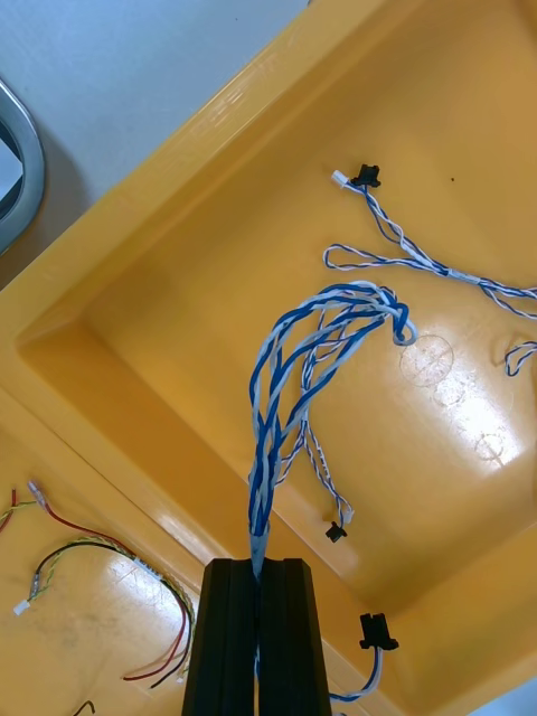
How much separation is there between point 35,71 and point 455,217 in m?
0.223

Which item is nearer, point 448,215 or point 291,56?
point 291,56

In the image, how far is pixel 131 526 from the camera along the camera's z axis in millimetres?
211

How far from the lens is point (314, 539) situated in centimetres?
29.7

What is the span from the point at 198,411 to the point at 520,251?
0.203m

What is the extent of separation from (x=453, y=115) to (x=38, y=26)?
20.3 centimetres

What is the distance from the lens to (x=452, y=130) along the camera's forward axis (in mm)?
222

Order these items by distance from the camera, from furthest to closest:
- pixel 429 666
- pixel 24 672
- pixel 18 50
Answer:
pixel 24 672, pixel 429 666, pixel 18 50

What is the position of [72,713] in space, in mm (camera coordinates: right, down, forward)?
(-142, 271, 333)

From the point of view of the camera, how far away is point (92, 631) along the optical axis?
31.0 centimetres

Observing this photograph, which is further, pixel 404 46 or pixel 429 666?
pixel 429 666

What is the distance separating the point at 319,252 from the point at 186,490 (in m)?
0.143

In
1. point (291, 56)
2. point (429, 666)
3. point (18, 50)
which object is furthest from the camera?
point (429, 666)

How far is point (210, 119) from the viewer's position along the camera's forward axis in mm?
159

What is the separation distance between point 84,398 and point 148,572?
0.517 ft

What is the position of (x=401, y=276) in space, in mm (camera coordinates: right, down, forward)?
(78, -44, 243)

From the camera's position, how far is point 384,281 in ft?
0.800

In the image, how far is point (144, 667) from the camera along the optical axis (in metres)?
0.323

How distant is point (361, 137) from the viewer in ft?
0.725

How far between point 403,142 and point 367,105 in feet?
0.084

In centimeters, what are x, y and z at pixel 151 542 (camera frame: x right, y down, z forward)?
(-5.2, 9.0, 21.4)

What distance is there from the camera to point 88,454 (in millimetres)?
198

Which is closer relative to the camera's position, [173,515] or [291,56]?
[291,56]
